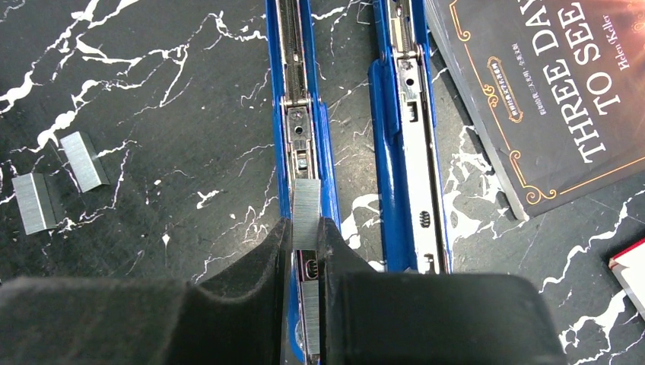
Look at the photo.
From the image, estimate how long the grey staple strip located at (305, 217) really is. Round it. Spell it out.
three centimetres
